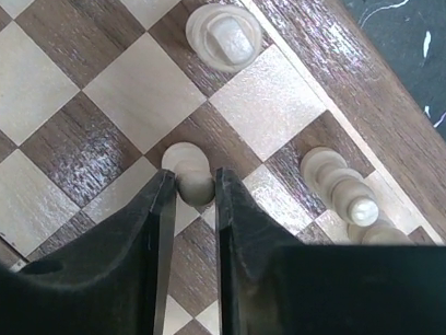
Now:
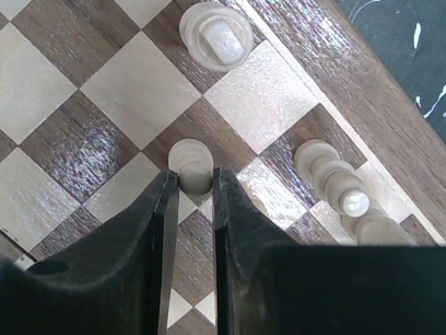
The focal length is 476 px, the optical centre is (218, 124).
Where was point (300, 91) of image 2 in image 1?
[307, 97]
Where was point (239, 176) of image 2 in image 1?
[244, 183]
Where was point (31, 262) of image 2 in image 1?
[24, 264]
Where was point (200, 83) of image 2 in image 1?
[206, 87]
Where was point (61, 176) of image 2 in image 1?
[61, 180]
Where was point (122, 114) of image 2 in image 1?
[126, 117]
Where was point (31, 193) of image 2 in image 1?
[30, 196]
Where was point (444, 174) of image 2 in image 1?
out of view
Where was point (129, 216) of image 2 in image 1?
on the gripper
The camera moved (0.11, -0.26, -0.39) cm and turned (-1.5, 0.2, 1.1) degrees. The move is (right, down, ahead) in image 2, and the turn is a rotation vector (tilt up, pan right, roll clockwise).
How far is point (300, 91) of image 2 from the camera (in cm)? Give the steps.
Match in image 1: (307, 97)
Lens distortion: small
With the camera's turn undone = (307, 97) rotated by (1.5, -0.2, -1.1) degrees = (305, 83)
Shift in y = 83 - 91 = -8 px, too small to triangulate
Estimated depth ~ 17.0 cm
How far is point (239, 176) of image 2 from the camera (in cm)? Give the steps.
Match in image 1: (244, 183)
Lens distortion: small
With the camera's turn undone = (244, 183) rotated by (1.5, -0.2, -1.1) degrees = (243, 170)
Shift in y = 170 - 176 = -6 px, too small to triangulate
Estimated depth ~ 17.6 cm
